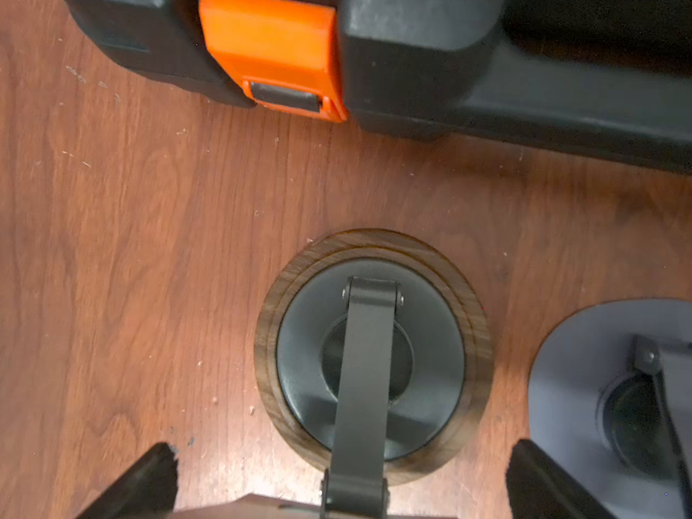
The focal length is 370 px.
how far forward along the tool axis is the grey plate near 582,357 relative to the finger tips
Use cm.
About 4.7 centimetres, forward only.
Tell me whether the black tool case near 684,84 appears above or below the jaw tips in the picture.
The black tool case near 684,84 appears above the jaw tips in the picture.
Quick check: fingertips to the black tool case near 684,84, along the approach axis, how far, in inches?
Around 1.4 inches to go.
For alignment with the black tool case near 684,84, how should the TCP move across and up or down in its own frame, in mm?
Move the gripper 83 millimetres to the right and 82 millimetres up.
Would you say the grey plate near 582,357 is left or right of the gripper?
Right, as far as I can tell.
